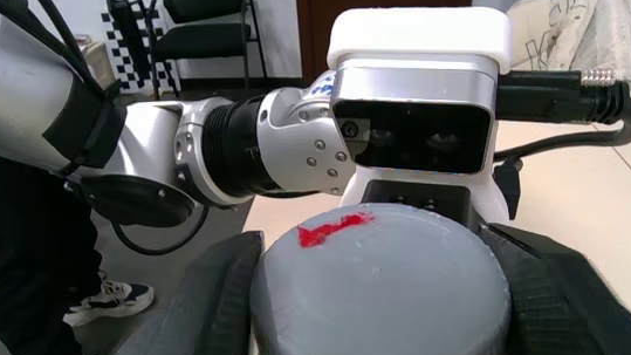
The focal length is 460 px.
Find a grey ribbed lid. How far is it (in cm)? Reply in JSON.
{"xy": [382, 319], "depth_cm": 7.6}
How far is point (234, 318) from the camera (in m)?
0.07
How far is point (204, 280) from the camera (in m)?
0.08
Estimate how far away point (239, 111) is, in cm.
25.9
